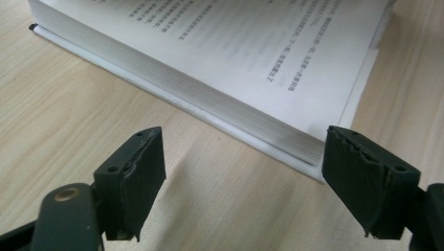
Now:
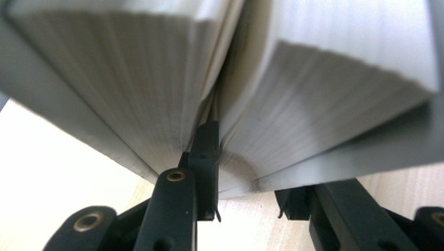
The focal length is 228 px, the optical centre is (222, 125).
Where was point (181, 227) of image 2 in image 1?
on the gripper
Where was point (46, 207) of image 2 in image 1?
out of view
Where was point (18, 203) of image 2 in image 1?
out of view
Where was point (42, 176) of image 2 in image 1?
out of view
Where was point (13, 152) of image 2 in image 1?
out of view
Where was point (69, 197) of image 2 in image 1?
out of view
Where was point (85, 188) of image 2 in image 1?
out of view
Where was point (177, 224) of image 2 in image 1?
on the gripper
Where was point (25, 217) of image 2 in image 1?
out of view
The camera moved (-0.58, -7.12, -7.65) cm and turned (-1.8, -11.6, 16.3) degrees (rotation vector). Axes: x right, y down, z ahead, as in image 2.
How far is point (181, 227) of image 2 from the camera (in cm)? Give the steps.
In image 1: it moves with the camera, so can't triangulate
Estimated depth: about 5.1 cm
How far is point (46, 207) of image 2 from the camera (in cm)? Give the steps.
In image 1: out of view, so can't triangulate
Estimated depth: about 26.7 cm
